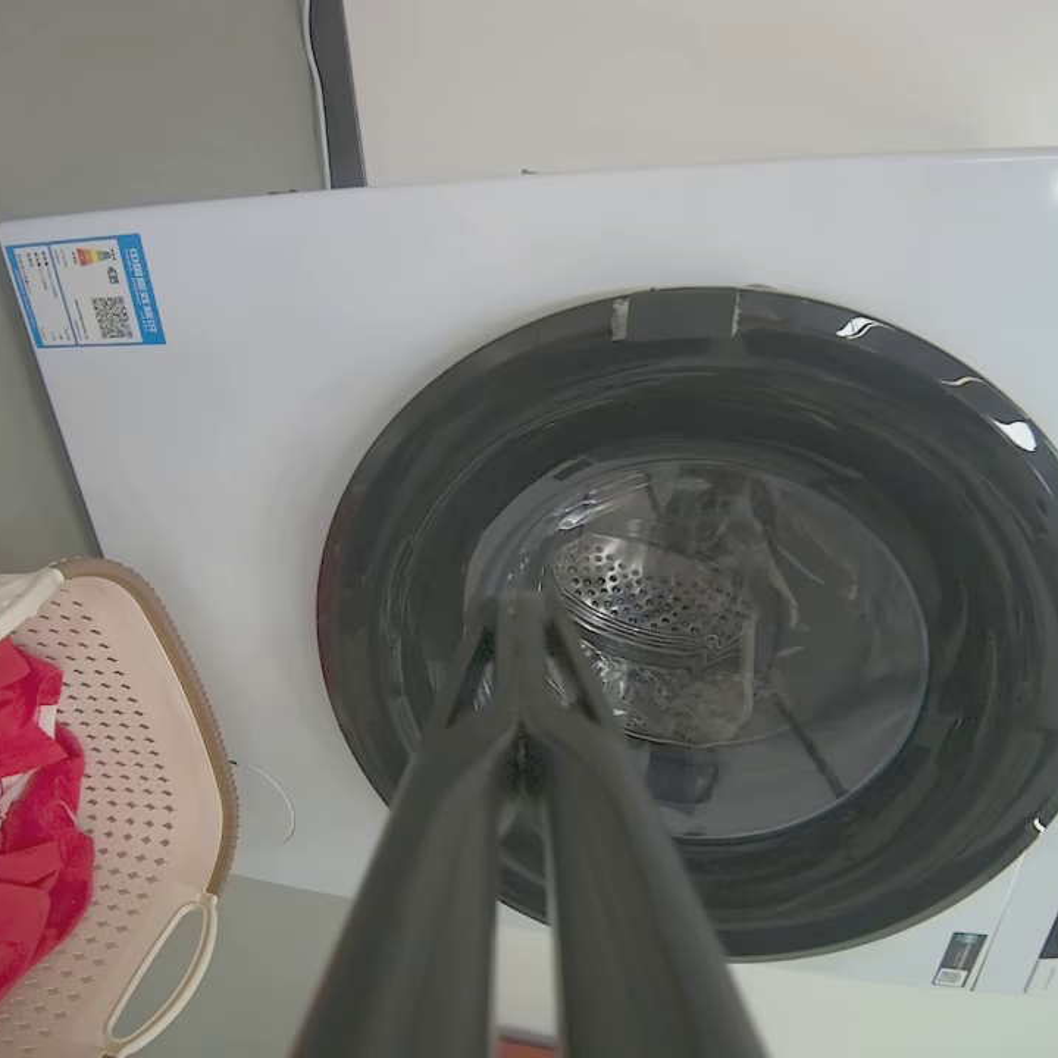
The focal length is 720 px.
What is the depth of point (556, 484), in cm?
49.4
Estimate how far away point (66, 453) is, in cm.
59.3
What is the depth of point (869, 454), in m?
0.423
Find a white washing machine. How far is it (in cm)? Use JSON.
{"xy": [919, 431], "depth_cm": 40.0}
